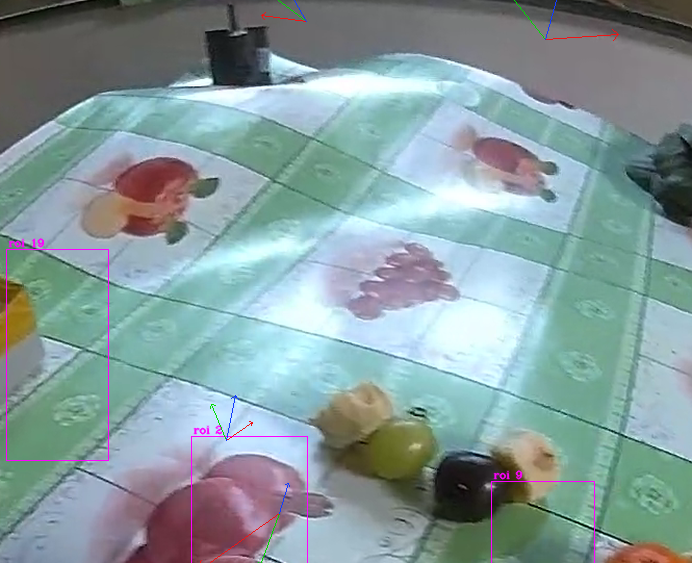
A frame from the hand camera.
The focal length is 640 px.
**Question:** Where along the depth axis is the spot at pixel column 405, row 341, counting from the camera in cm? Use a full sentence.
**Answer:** The range from the camera to the spot at pixel column 405, row 341 is 32.3 centimetres.

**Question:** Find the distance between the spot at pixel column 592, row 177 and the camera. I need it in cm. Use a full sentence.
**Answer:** From where the picture was taken, the spot at pixel column 592, row 177 is about 53.2 centimetres away.

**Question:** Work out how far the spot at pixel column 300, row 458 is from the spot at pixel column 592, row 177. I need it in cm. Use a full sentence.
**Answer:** Between the spot at pixel column 300, row 458 and the spot at pixel column 592, row 177, the distance is 40.2 centimetres.

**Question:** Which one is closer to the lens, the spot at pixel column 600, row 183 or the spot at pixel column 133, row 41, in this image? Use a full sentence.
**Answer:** In the comparison between the spot at pixel column 600, row 183 and the spot at pixel column 133, row 41, the closer to the camera is the spot at pixel column 600, row 183.

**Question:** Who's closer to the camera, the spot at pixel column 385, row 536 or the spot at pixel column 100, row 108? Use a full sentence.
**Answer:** Comparing how far the spot at pixel column 385, row 536 and the spot at pixel column 100, row 108 are from the camera, the nearer is the spot at pixel column 385, row 536.

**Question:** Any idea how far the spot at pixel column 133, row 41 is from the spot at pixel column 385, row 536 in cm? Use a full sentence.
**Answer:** The segment joining the spot at pixel column 133, row 41 and the spot at pixel column 385, row 536 has a length of 159.4 centimetres.

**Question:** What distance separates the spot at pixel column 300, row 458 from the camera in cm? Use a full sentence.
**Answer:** The camera depth at the spot at pixel column 300, row 458 is 25.4 centimetres.

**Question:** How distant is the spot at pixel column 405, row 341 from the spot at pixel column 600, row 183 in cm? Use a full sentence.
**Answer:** The Euclidean distance from the spot at pixel column 600, row 183 to the spot at pixel column 405, row 341 measures 30.6 centimetres.

